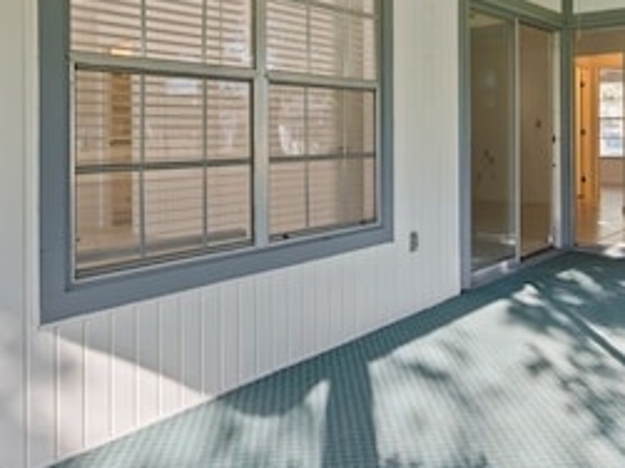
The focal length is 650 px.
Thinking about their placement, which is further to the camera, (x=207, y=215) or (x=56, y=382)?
(x=207, y=215)

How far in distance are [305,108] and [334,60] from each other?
0.38 metres

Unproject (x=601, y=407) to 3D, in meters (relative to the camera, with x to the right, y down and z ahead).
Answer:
(1.29, 0.74, 2.99)

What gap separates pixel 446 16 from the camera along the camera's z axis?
4490 mm

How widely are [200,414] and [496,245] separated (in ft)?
11.2

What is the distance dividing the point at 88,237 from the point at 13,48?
0.80 m

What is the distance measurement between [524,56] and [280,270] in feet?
12.0

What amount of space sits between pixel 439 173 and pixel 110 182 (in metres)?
2.53

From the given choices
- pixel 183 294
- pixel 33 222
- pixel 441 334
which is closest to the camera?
pixel 33 222

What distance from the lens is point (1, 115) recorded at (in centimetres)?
235

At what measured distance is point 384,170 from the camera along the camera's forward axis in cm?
410

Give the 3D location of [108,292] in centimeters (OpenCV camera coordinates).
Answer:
(-82, 21, 274)

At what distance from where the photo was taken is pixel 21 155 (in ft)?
7.96

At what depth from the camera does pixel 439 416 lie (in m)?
2.96

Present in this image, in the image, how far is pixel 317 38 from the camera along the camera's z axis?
142 inches

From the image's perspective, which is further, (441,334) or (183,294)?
(441,334)

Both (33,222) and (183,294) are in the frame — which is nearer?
(33,222)

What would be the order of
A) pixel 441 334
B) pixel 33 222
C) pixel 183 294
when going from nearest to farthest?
pixel 33 222
pixel 183 294
pixel 441 334

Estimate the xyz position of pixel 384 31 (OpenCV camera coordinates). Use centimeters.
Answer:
(46, -130, 397)

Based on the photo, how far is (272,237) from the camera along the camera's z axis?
3.45m

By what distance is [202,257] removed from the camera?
3.09 meters

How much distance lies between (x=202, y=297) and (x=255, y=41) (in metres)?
1.28

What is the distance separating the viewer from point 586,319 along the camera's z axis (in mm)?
4236
